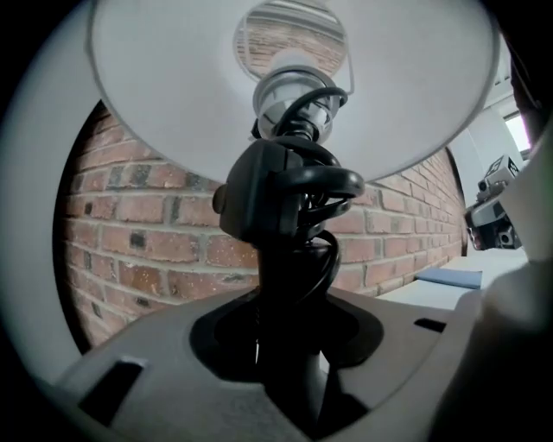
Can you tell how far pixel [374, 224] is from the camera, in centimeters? Along the camera's viewing axis, pixel [374, 224] is 25.6 cm out.
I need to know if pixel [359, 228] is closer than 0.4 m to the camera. yes
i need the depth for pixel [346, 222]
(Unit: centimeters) The distance from the camera to pixel [346, 222] is 23.9 cm.
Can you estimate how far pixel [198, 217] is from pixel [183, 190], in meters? The actual distance between pixel [183, 190] and pixel [198, 217] is close to 0.053 m.
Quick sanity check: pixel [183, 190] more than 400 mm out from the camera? no
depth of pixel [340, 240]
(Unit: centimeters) The estimated depth of pixel [340, 240] from the camera is 23.2 cm.
